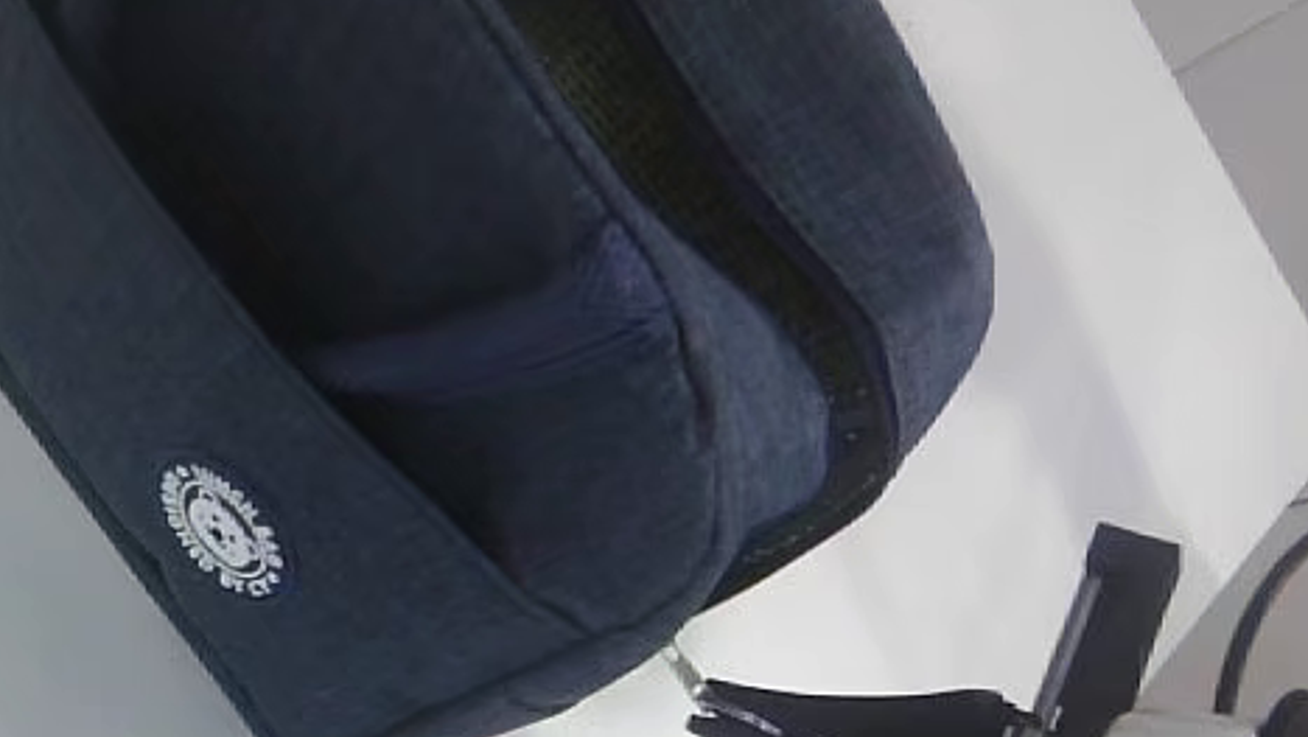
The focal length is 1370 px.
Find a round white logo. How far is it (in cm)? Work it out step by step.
Pixel: (219, 531)
Edge pixels: (168, 462), (277, 593)
Apparent size = sqrt((277 - 168)^2 + (593 - 462)^2) = 170 px
Real size ≈ 3.8 cm
Distance = focal length * real size / apparent size = 1370 * 3.8 / 170 = 30.6 cm
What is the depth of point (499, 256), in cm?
22.8
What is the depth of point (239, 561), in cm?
31.3
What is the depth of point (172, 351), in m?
0.275
